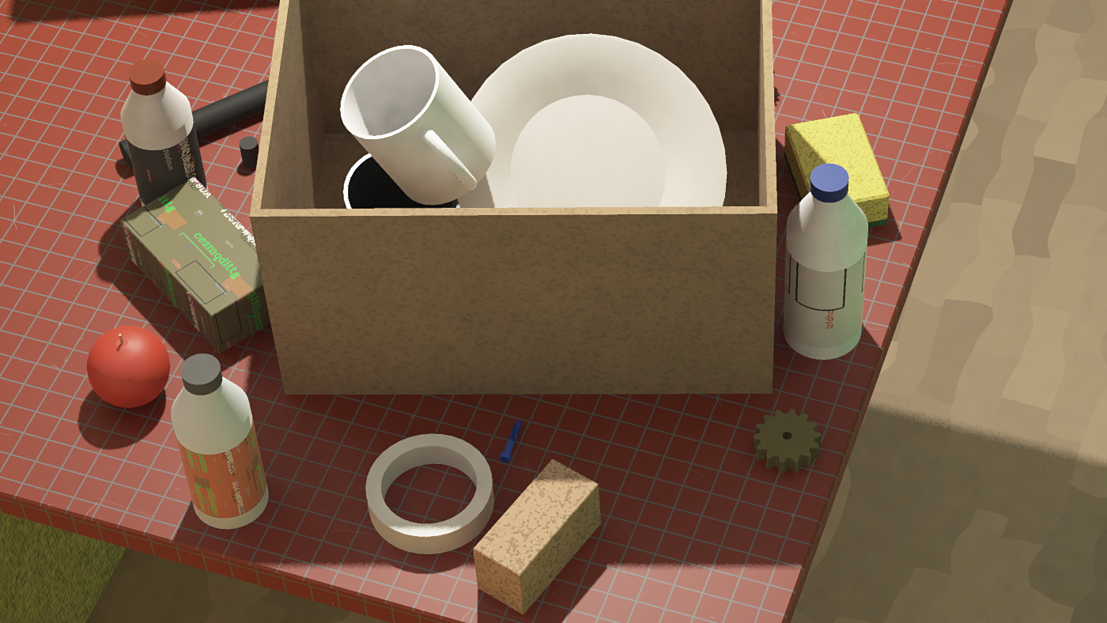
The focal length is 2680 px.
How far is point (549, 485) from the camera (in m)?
2.069
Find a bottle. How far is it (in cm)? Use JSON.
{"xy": [218, 446], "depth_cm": 204.2}
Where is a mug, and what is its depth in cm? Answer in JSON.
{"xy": [432, 139], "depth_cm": 205.3}
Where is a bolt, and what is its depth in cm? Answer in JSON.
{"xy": [511, 443], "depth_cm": 215.6}
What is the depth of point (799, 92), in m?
2.403
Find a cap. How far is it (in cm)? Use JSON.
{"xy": [249, 151], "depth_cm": 235.7}
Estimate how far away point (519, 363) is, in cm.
216.6
